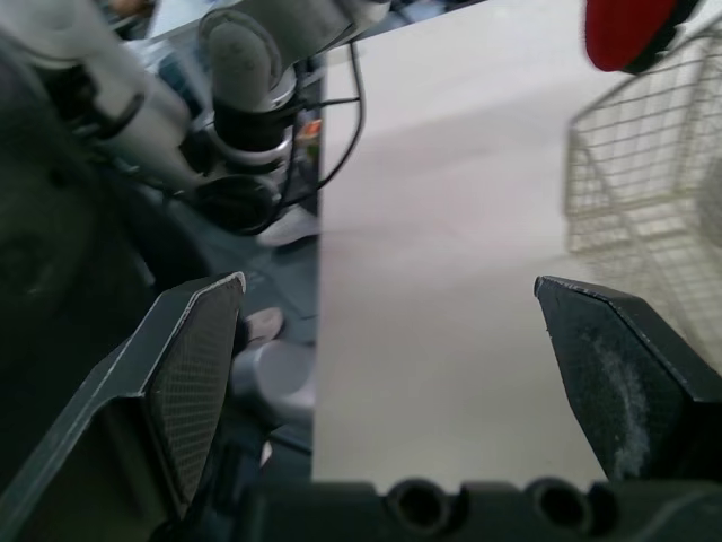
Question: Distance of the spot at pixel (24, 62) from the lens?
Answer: 240mm

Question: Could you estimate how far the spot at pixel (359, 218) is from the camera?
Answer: 417mm

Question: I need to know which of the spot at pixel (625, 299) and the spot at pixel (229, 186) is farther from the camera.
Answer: the spot at pixel (229, 186)

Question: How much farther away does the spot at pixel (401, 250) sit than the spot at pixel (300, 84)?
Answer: 60mm

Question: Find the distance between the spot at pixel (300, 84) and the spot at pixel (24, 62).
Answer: 161mm

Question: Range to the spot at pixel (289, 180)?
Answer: 393mm

